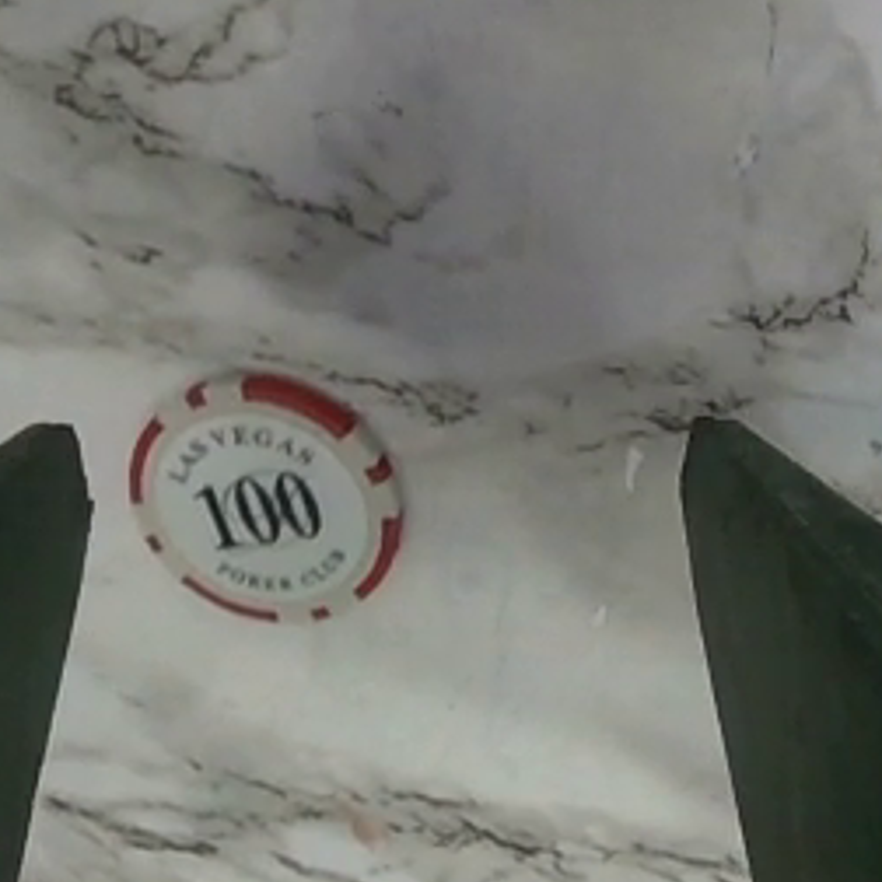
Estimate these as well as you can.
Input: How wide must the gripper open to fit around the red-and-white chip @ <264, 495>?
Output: roughly 4.2 centimetres
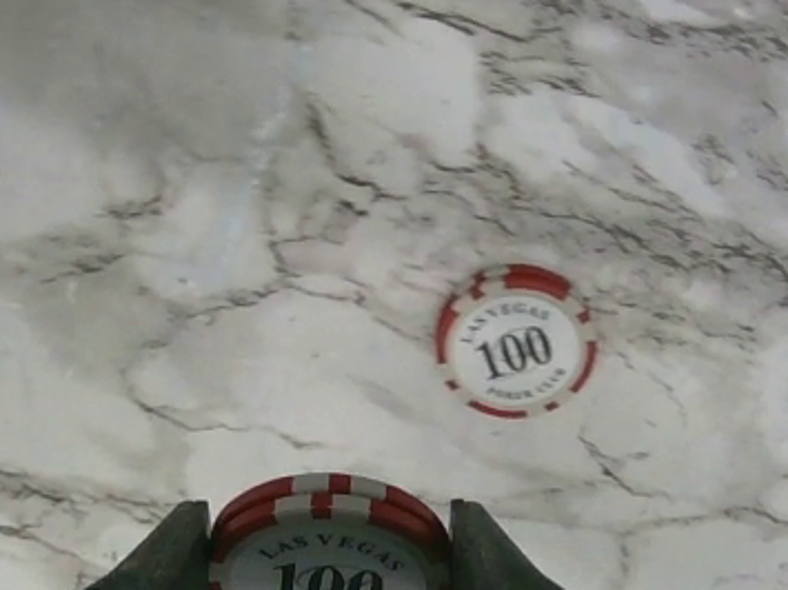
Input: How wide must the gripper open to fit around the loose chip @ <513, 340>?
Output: roughly 3.9 centimetres
